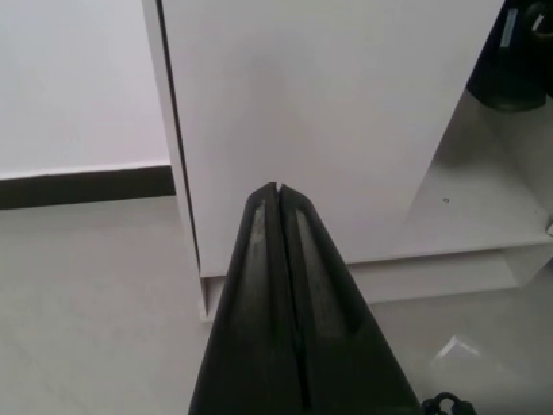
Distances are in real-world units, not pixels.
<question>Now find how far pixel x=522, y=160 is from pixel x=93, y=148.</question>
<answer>0.555 m</answer>
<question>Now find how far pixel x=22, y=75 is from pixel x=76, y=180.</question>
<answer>0.165 m</answer>
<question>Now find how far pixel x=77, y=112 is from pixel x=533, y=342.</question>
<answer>0.655 m</answer>
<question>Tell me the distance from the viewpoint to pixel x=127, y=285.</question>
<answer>0.575 m</answer>
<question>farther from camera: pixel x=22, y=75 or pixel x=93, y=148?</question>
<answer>Pixel x=93, y=148</answer>
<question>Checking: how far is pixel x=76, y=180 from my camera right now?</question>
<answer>0.605 m</answer>
